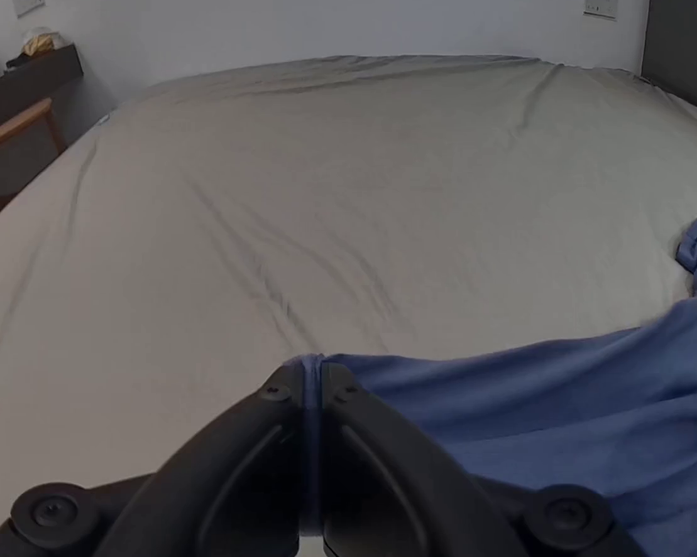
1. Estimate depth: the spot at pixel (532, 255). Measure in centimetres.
37.5 cm
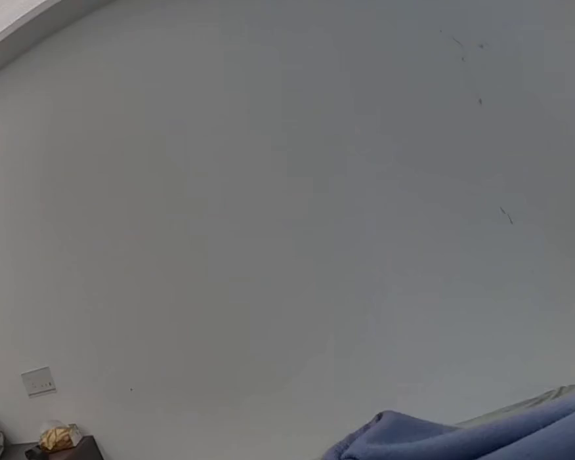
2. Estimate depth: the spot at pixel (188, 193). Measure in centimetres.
116.1 cm
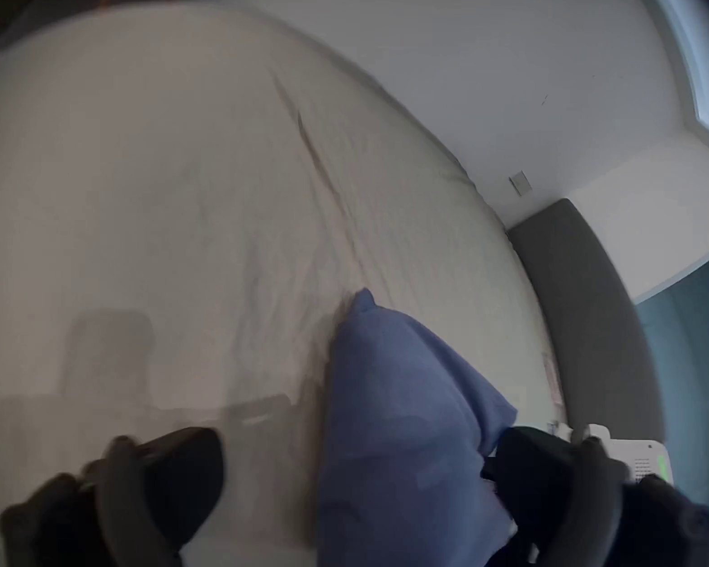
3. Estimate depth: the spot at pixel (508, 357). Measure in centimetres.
43.0 cm
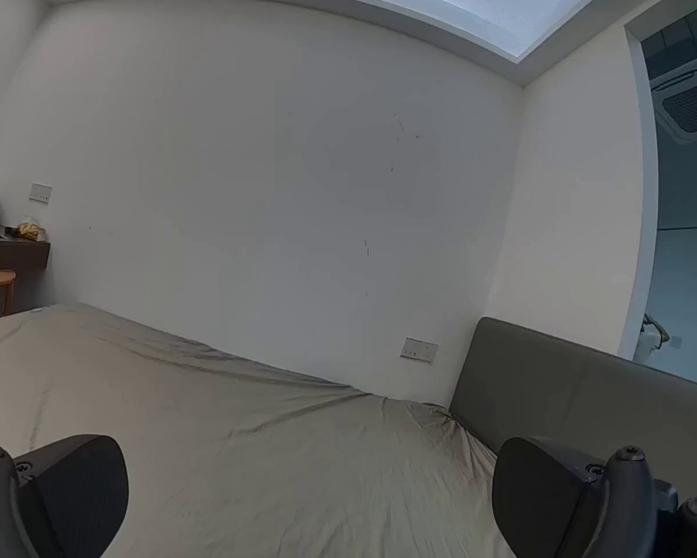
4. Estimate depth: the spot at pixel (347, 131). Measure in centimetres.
145.3 cm
